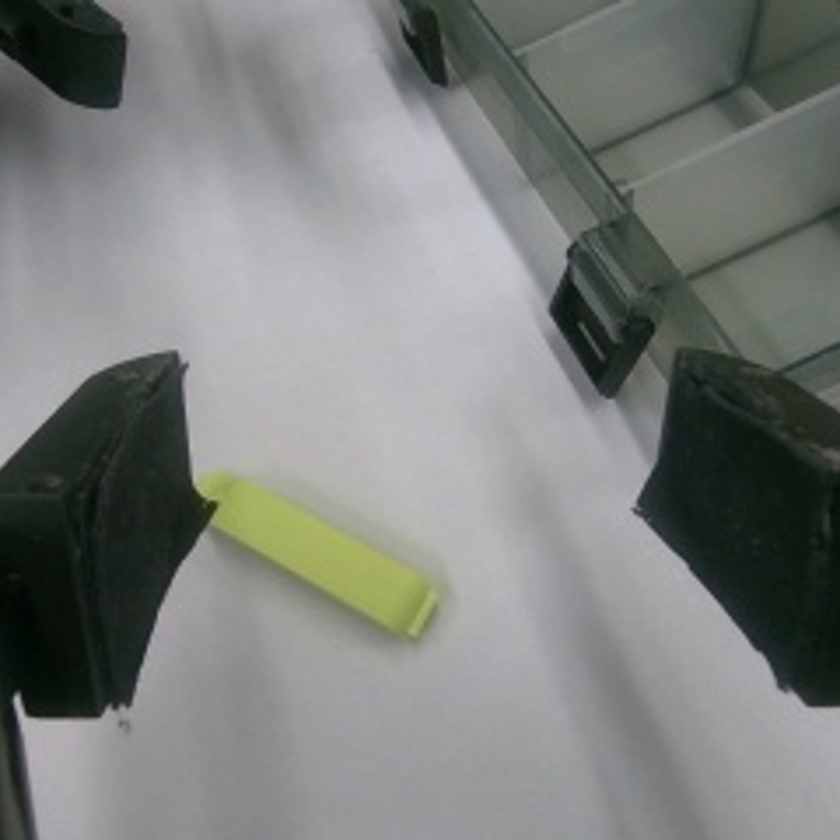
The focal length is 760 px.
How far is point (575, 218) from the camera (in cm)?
17.8
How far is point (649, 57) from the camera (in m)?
0.19
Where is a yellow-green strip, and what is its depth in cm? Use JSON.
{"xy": [327, 558], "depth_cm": 16.3}
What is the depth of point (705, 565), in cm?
9.2
